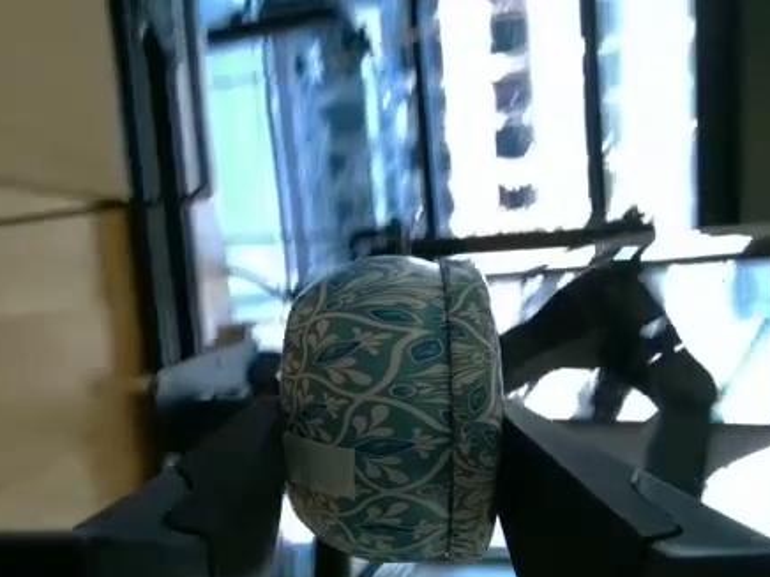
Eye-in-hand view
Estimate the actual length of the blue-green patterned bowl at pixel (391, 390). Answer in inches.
2.1 inches
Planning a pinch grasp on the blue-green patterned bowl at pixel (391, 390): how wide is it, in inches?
1.4 inches
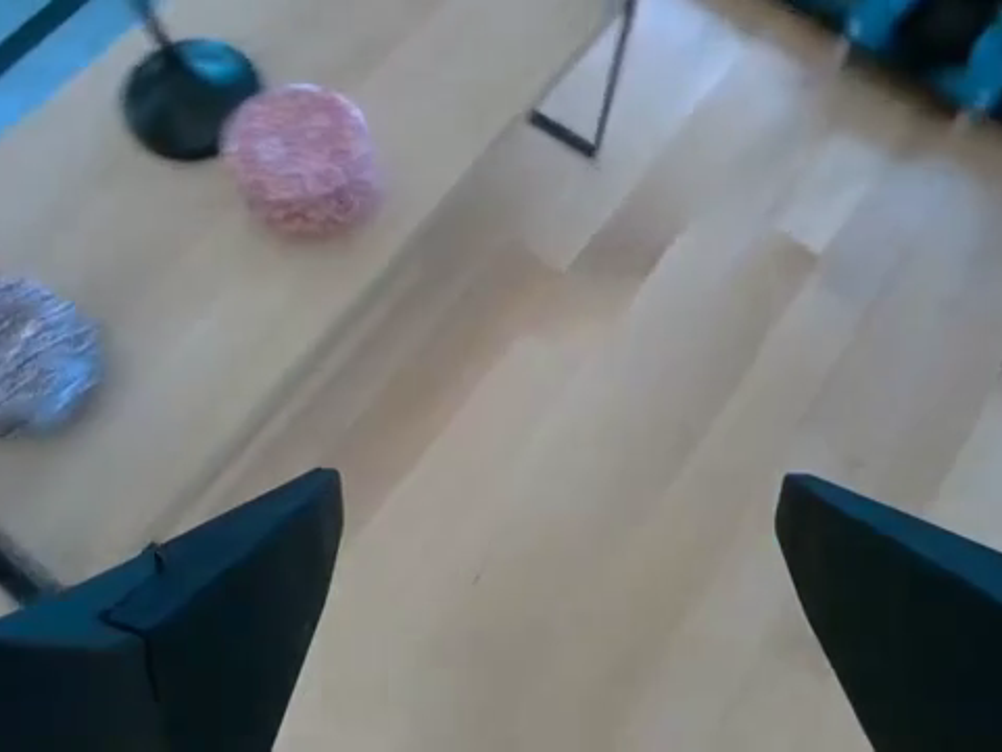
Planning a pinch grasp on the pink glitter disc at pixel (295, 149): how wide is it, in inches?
2.2 inches
